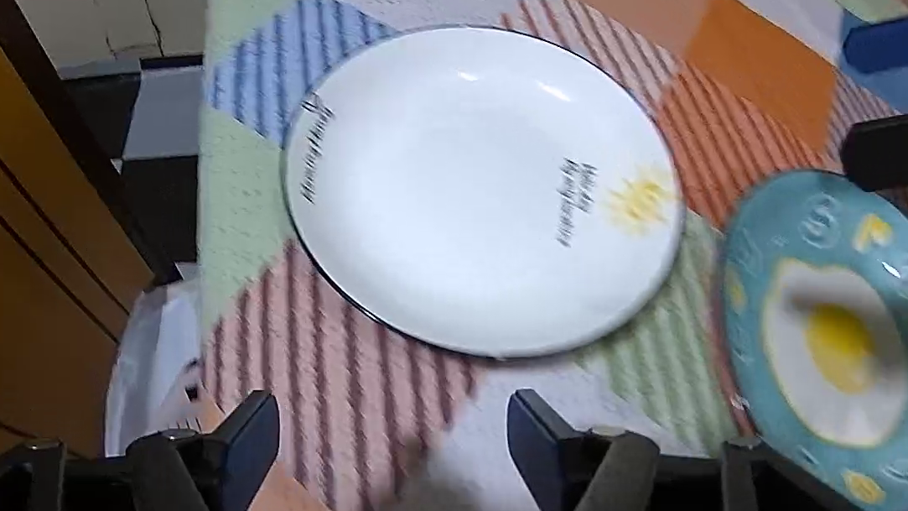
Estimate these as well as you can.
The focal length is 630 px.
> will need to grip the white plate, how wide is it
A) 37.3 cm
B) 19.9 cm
B
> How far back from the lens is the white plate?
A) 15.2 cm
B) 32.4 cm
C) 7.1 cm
B
